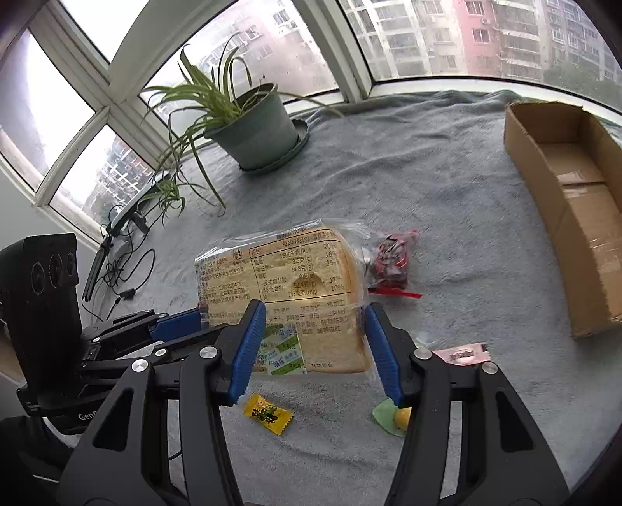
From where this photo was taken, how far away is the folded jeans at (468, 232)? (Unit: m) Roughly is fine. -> I can't see the folded jeans here.
Please tell me the depth of the pink wrapper at (462, 354) as seen from the camera. (Unit: m) Roughly is fine. -> Roughly 0.15 m
Find the red packet. Give the pixel, then the depth in m. -> (390, 260), 0.19 m
Need depth of the green-and-yellow sweet at (392, 416) from the camera. (Unit: m) Roughly is fine. -> Roughly 0.15 m
ok so the potted spider plant at (257, 128) and the surface at (307, 303), which one is further away from the camera in this shot -> The potted spider plant at (257, 128)
